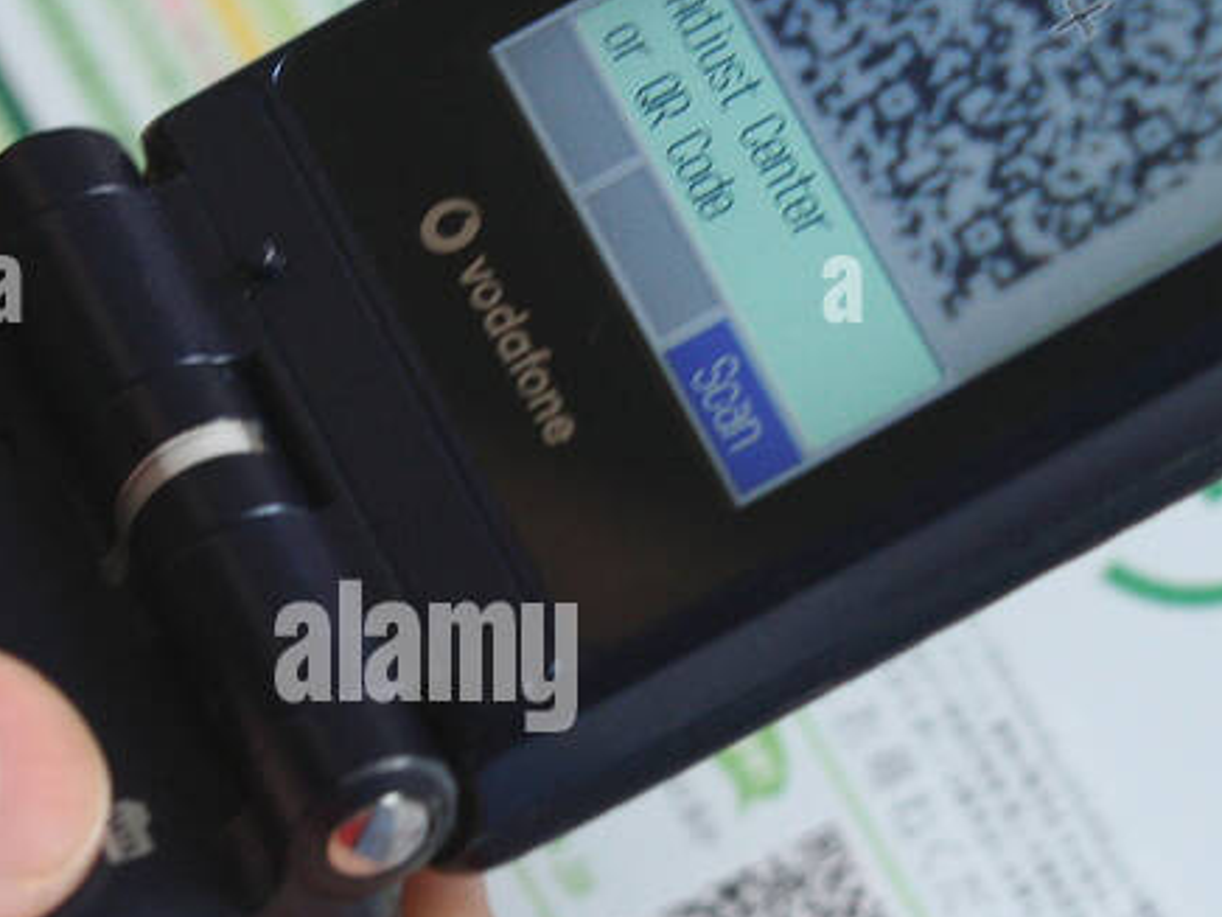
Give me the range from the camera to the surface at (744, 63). 9.0 inches
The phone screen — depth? 8.9 inches
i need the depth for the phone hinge 8.6 inches
